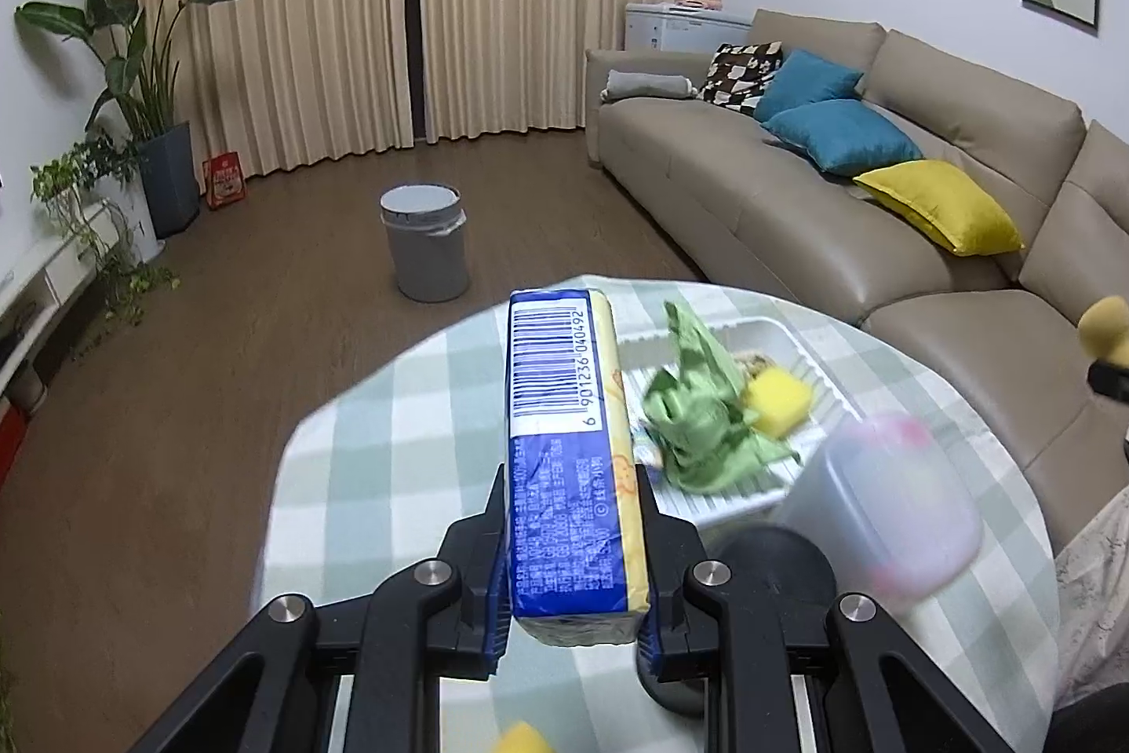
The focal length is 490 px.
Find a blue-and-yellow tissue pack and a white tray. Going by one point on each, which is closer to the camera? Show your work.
Blue-and-yellow tissue pack: at (574, 516), depth ≈ 8.1 cm
White tray: at (762, 335), depth ≈ 45.7 cm
Compare the depths: 8.1 < 45.7
Answer: blue-and-yellow tissue pack
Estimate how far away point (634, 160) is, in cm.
165.8
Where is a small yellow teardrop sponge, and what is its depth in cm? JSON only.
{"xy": [784, 399], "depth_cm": 37.8}
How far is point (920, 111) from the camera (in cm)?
104.6
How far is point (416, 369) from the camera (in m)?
0.441
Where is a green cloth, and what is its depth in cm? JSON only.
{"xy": [697, 417], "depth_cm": 31.6}
